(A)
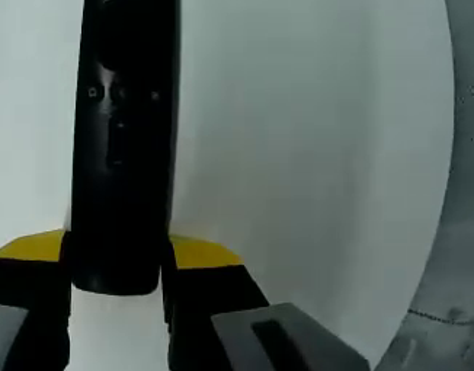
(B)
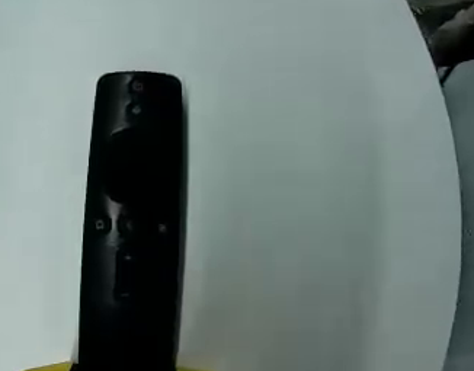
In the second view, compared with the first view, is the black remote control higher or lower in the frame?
Lower.
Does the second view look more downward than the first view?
No.
